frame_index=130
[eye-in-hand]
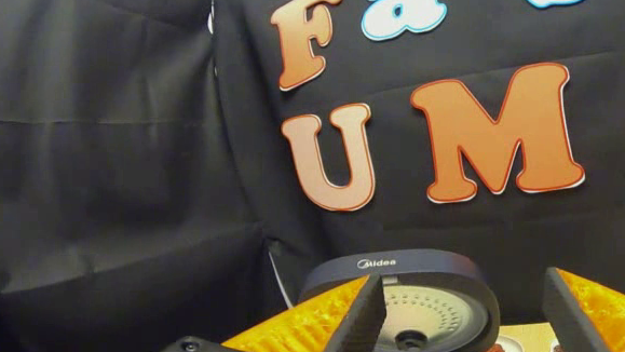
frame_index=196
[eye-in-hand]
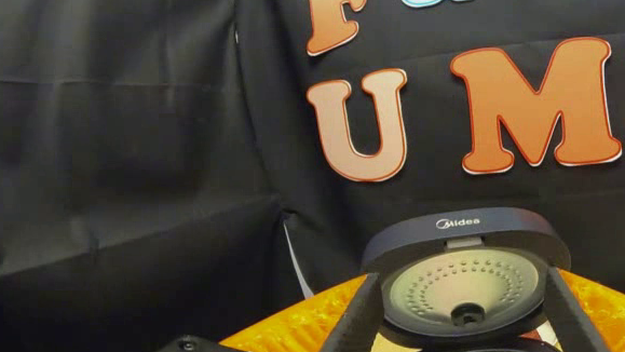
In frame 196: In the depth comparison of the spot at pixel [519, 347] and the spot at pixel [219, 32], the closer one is the spot at pixel [519, 347].
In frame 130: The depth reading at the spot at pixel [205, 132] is 44.3 in.
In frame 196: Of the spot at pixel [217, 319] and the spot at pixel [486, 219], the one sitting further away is the spot at pixel [217, 319].
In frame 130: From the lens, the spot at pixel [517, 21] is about 23.2 in away.
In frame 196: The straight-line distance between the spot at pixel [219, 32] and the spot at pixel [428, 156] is 32.8 in.
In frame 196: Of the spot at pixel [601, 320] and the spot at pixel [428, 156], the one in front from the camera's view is the spot at pixel [601, 320].
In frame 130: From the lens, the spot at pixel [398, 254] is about 13.0 in away.
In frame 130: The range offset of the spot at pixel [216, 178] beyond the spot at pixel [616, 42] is 26.2 in.
